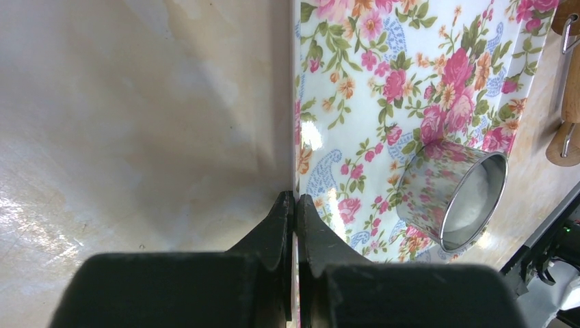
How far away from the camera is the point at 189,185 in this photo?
121 millimetres

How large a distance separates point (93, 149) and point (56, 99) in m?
0.018

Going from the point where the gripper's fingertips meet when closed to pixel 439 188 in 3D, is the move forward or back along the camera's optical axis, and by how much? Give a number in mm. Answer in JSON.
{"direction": "forward", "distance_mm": 21}

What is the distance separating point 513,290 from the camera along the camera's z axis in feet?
1.596

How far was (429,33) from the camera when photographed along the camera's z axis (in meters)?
0.153

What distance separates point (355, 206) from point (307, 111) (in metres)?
0.071

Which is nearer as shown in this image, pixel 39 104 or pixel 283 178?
pixel 39 104

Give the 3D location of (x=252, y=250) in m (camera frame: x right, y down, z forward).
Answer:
(-0.011, 0.023, 0.078)

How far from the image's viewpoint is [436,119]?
0.187 metres

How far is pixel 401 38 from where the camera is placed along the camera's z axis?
0.145 meters

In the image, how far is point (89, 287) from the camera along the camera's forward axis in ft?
0.105

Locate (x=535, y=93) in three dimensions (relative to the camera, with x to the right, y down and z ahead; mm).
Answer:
(222, -65, 269)

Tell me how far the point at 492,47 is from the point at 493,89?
0.034m

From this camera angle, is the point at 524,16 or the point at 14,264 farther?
the point at 524,16

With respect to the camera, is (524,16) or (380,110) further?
(524,16)

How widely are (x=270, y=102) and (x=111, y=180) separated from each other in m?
0.068

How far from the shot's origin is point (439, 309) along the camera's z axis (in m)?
0.030

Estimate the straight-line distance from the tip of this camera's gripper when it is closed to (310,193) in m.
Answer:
0.009

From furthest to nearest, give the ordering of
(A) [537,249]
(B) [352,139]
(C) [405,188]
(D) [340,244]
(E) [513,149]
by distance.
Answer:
(A) [537,249], (E) [513,149], (C) [405,188], (B) [352,139], (D) [340,244]

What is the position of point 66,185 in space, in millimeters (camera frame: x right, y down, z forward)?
(-77, 7, 98)

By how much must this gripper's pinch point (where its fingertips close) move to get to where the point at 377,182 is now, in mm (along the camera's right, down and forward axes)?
(50, -8, 29)

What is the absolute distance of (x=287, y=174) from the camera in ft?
0.479

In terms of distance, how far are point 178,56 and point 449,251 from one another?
0.186 meters

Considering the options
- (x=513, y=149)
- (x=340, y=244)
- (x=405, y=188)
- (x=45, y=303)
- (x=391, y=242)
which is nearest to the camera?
(x=340, y=244)

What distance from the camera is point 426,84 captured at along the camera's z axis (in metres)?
0.168

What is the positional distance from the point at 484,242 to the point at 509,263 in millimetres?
163

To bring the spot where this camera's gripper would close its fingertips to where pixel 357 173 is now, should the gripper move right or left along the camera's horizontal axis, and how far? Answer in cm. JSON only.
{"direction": "right", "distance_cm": 3.5}
